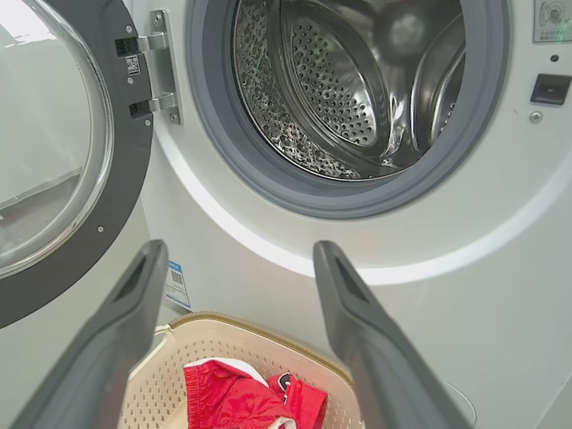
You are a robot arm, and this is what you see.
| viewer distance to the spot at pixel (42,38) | 32 centimeters |
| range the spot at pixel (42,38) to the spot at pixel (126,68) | 11 centimeters |
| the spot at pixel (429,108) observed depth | 71 centimeters |
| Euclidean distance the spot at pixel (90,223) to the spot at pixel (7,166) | 12 centimeters |
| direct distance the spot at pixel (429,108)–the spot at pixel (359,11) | 22 centimeters |
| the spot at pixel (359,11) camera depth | 73 centimeters |
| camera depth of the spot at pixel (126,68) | 42 centimeters |
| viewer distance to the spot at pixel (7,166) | 31 centimeters |
